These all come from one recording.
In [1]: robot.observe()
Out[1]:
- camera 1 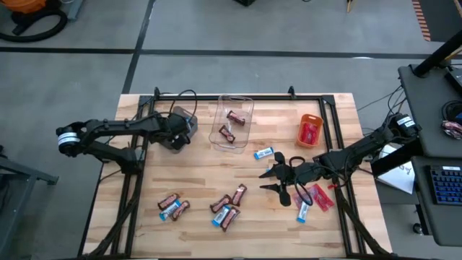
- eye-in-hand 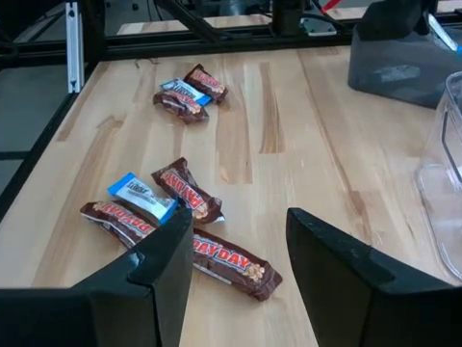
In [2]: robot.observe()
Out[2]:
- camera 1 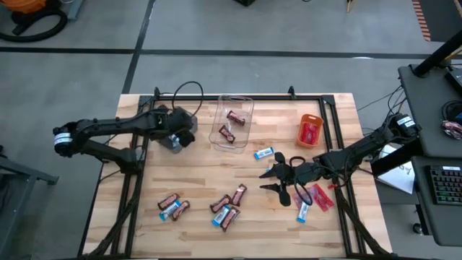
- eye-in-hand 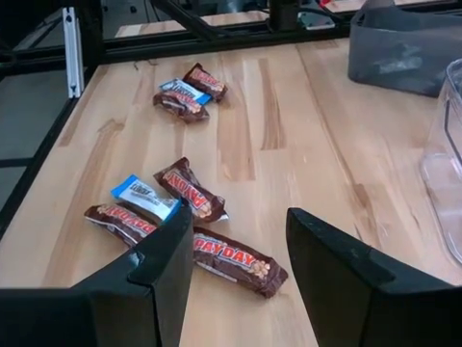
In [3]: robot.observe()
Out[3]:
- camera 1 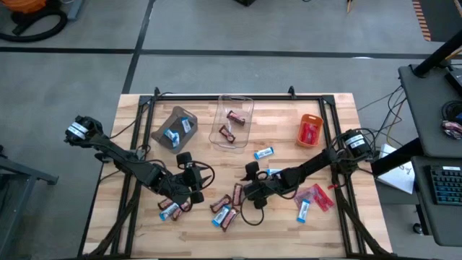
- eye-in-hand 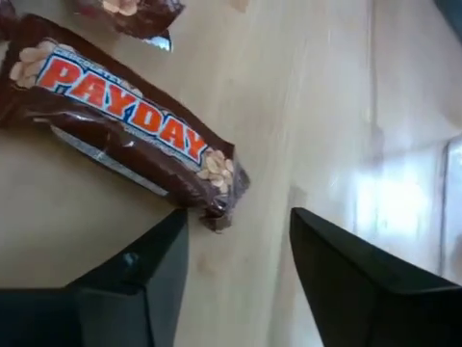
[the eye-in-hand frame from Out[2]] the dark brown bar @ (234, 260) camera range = 0.26 m
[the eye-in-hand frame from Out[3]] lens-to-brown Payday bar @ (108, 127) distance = 0.09 m
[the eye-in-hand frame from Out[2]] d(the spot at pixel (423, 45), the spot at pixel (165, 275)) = 0.45 m
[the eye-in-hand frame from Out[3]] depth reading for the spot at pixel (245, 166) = 0.14 m
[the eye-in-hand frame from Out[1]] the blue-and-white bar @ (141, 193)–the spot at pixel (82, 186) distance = 0.09 m
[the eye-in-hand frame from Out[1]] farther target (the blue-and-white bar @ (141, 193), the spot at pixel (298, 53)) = the spot at pixel (298, 53)
